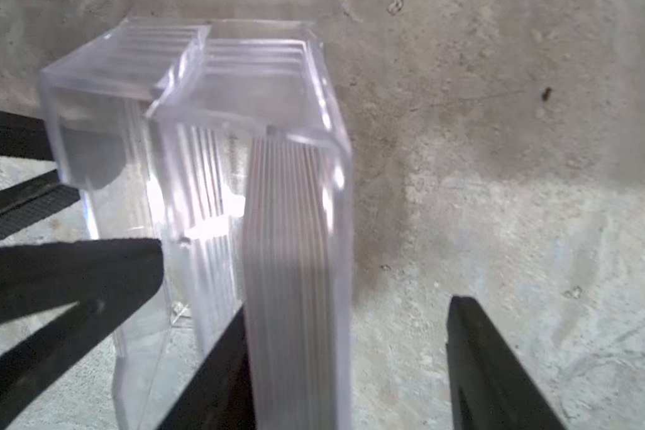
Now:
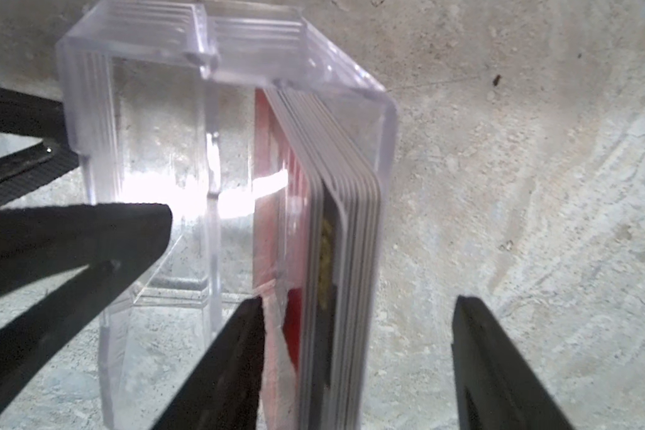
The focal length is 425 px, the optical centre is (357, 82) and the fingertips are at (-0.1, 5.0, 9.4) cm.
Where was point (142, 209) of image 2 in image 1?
[124, 247]
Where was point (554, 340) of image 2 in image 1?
out of view
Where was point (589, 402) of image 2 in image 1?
out of view
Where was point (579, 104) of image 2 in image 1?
out of view
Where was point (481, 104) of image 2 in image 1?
[528, 122]
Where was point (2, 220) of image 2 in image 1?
out of view
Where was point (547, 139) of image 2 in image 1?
[619, 164]
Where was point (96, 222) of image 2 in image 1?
[67, 263]
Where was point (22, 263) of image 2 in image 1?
out of view
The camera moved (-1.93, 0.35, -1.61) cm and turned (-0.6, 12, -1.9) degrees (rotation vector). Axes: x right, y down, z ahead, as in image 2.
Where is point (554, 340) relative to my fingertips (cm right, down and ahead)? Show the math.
Match in image 1: out of view, so can't triangulate
Estimated depth: about 16.7 cm
Right of the camera: about 7.8 cm
Down from the camera: about 9.5 cm
Offset = (right, down, depth) - fingertips = (7.8, 9.5, 16.7) - (-0.1, 5.0, 9.4) = (7.9, 4.5, 7.3) cm
Between the fingers? no
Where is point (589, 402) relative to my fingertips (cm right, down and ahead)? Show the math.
Match in image 1: out of view, so can't triangulate
Estimated depth: about 17.7 cm
Right of the camera: about 9.8 cm
Down from the camera: about 12.5 cm
Offset = (right, down, depth) - fingertips = (9.8, 12.5, 17.7) - (-0.1, 5.0, 9.4) = (9.9, 7.5, 8.3) cm
Between the fingers? no
